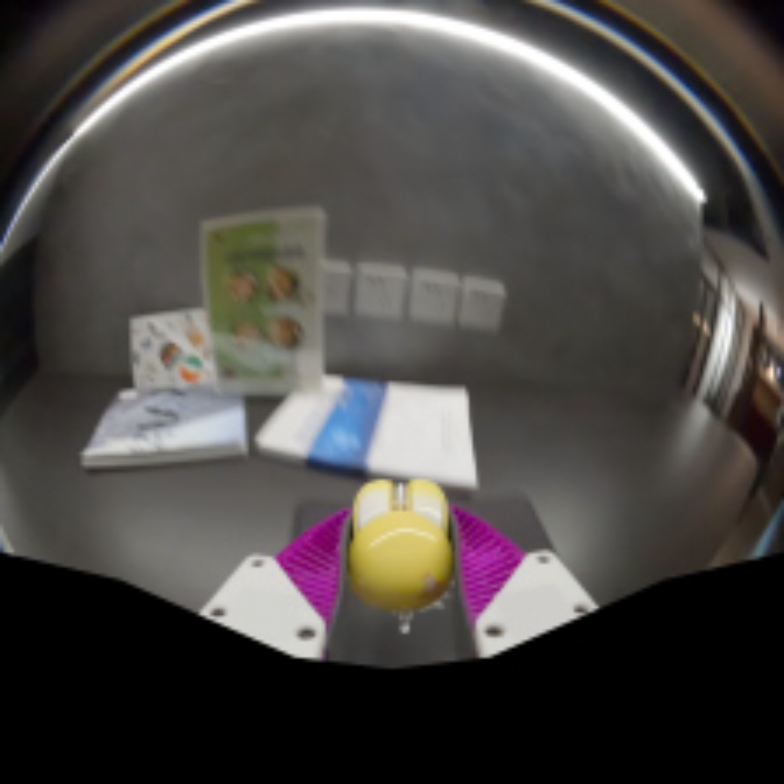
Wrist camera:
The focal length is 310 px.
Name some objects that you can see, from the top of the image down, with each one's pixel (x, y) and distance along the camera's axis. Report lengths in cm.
green and white sign: [260, 271], 42.9 cm
white wall socket: [337, 278], 52.2 cm
white wall socket: [379, 292], 54.3 cm
white wall socket: [435, 292], 55.4 cm
white wall socket: [481, 306], 57.8 cm
small white card: [176, 348], 49.2 cm
white and blue book: [176, 425], 39.2 cm
white and blue book: [379, 428], 45.3 cm

